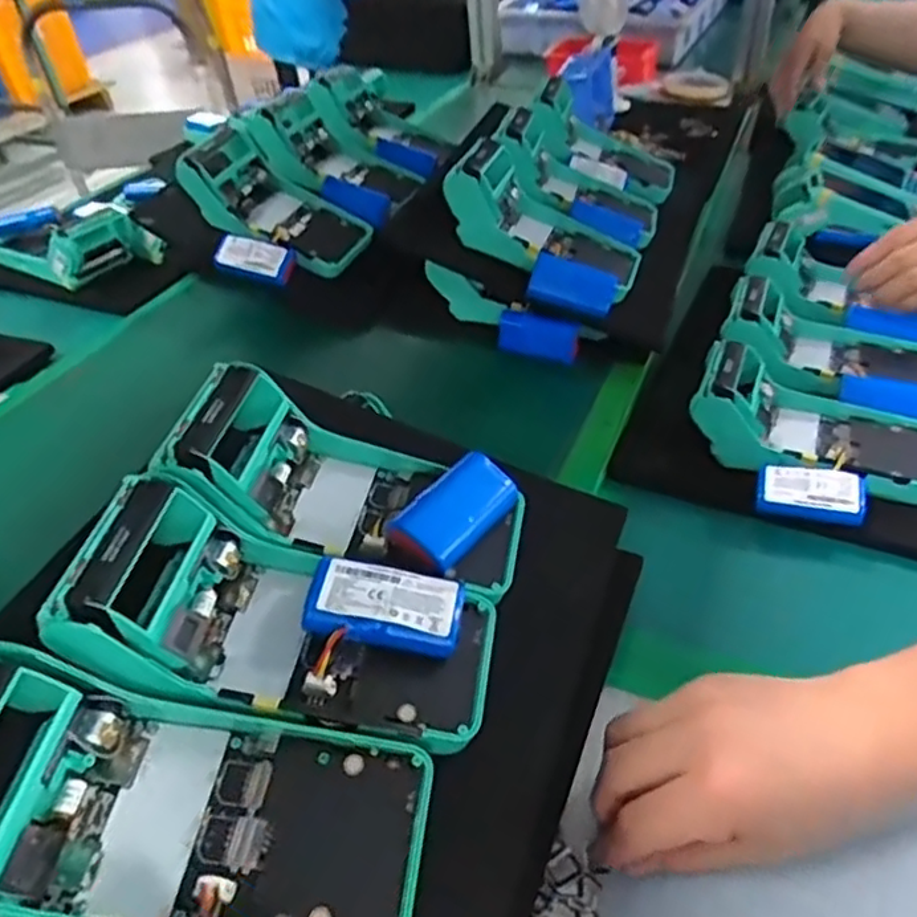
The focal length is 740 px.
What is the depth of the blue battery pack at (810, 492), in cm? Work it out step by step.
Edge pixels: (756, 487), (866, 501)
Actual size ≈ 7.4 cm
Size in the image = √((866 − 756)² + (501 − 487)²) = 111 px
Distance = focal length × actual size / size in the image = 740 × 7.4 / 111 = 49.3 cm
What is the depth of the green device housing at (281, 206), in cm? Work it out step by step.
Edge pixels: (187, 148), (343, 271)
Actual size ≈ 19.2 cm
Size in the image = √((343 − 187)² + (271 − 148)²) = 199 px
Distance = focal length × actual size / size in the image = 740 × 19.2 / 199 = 71.4 cm
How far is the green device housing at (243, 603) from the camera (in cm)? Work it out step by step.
Edge pixels: (73, 557), (482, 712)
Actual size ≈ 18.5 cm
Size in the image = √((482 − 73)² + (712 − 557)²) = 437 px
Distance = focal length × actual size / size in the image = 740 × 18.5 / 437 = 31.3 cm
